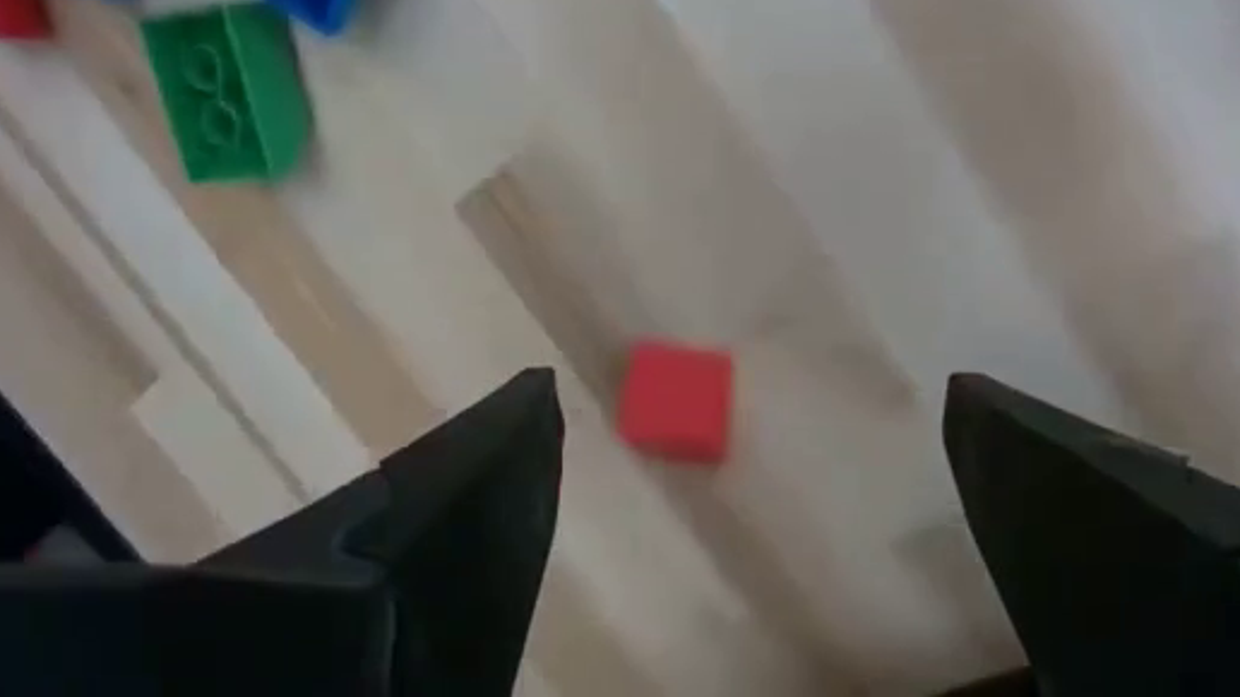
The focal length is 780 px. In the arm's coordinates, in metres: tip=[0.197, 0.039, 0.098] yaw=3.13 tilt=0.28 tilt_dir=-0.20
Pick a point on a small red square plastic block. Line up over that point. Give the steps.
Small red square plastic block: pixel (674, 397)
Going straight down, the gripper lands at: (839, 221)
Error right in the picture ≈ -0.044 m
Error up in the picture ≈ -0.055 m
Picture right, in the arm's axes = (cos(yaw), sin(yaw)) = (cos(3.13), sin(3.13)) = (-1.000, 0.012)
Picture up, in the arm's axes = (-sin(yaw), cos(yaw)) = (-0.012, -1.000)
Move = error right * picture right + error up * picture up = -0.044 * (-1.000, 0.012) + (-0.055) * (-0.012, -1.000) = (0.045, 0.054) m
New position = tip + move = (0.197, 0.039) + (0.045, 0.054) = (0.242, 0.093) m
Length of the move = sqrt(0.045^2 + 0.054^2) = 0.070 m
Lined up to begin with (within 0.02 m)? 0.070 >= 0.02, so no
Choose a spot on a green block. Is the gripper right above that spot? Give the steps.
Green block: pixel (222, 49)
Going straight down, the gripper lands at: (839, 221)
Error right in the picture ≈ -0.170 m
Error up in the picture ≈ 0.044 m
Picture right, in the arm's axes = (cos(yaw), sin(yaw)) = (cos(3.13), sin(3.13)) = (-1.000, 0.012)
Picture up, in the arm's axes = (-sin(yaw), cos(yaw)) = (-0.012, -1.000)
Move = error right * picture right + error up * picture up = -0.170 * (-1.000, 0.012) + 0.044 * (-0.012, -1.000) = (0.169, -0.046) m
New position = tip + move = (0.197, 0.039) + (0.169, -0.046) = (0.366, -0.007) m
Length of the move = sqrt(0.169^2 + (-0.046)^2) = 0.175 m
Lined up (within 0.02 m)? 0.175 >= 0.02, so no
